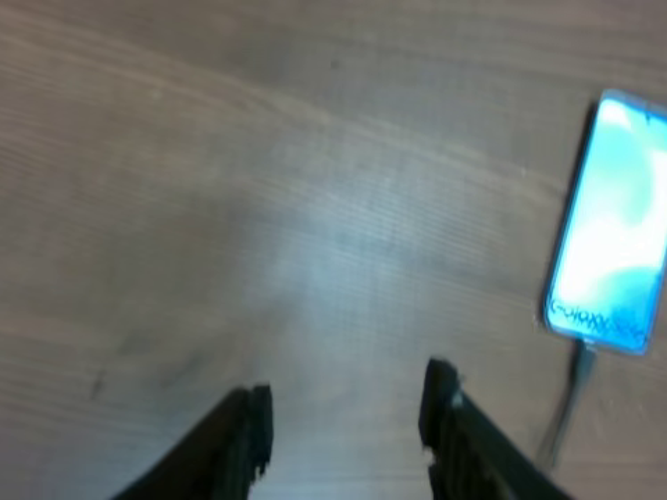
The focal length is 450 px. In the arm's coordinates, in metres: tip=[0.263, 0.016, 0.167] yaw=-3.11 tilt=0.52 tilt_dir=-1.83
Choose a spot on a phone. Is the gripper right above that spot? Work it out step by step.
Phone: pixel (616, 238)
Going straight down, the gripper lands at: (282, 320)
Gap right in the picture ≈ 0.215 m
Gap up in the picture ≈ 0.051 m
Picture right, in the arm's axes = (cos(yaw), sin(yaw)) = (cos(-3.11), sin(-3.11)) = (-1.000, -0.032)
Picture up, in the arm's axes = (-sin(yaw), cos(yaw)) = (0.032, -1.000)
Move = gap right × picture right + gap up × picture up = 0.215 × (-1.000, -0.032) + 0.051 × (0.032, -1.000) = (-0.213, -0.058) m
Target = tip + move = (0.263, 0.016) + (-0.213, -0.058) = (0.050, -0.042) m
Distance to move = √((-0.213)² + (-0.058)²) = 0.221 m
Lined up (within 0.02 m)? 0.221 ≥ 0.02, so no
